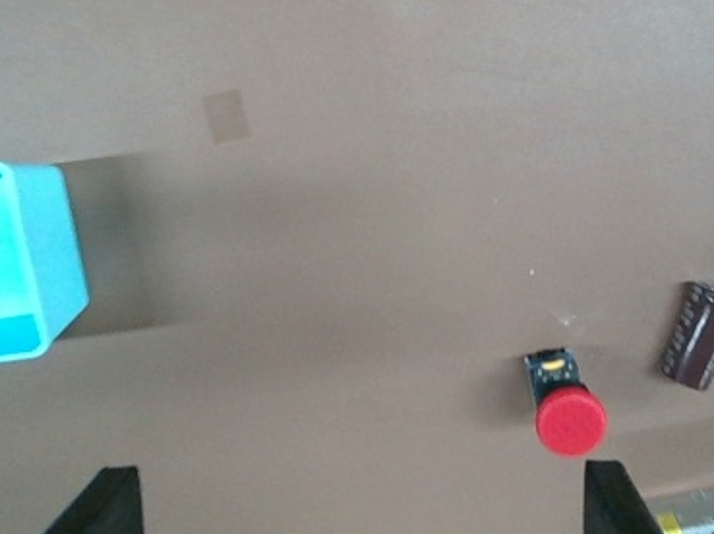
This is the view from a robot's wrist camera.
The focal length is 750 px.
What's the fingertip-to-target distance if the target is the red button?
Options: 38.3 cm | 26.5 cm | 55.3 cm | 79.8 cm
26.5 cm
